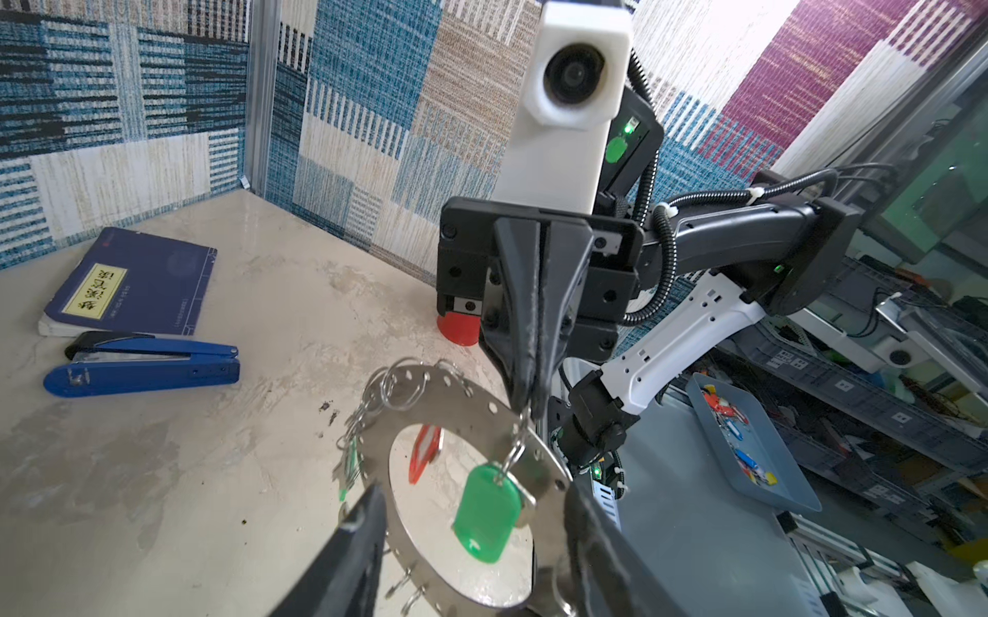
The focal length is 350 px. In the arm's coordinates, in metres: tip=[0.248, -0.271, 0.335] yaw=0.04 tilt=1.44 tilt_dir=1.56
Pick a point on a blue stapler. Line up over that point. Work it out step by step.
Blue stapler: pixel (142, 365)
Going straight down, the gripper lands: below the picture
Gap right in the picture ≈ -0.260 m
Gap up in the picture ≈ 0.219 m
Picture right, in the arm's axes = (cos(yaw), sin(yaw)) = (cos(0.04), sin(0.04)) = (0.999, 0.040)
Picture up, in the arm's axes = (-sin(yaw), cos(yaw)) = (-0.040, 0.999)
Move = gap right * picture right + gap up * picture up = -0.260 * (0.999, 0.040) + 0.219 * (-0.040, 0.999) = (-0.269, 0.208) m
Goal = tip + move = (0.248, -0.271) + (-0.269, 0.208) = (-0.021, -0.063) m
Distance to move = sqrt((-0.269)^2 + 0.208^2) = 0.340 m
Lined up already (within 0.02 m)? 0.340 >= 0.02, so no
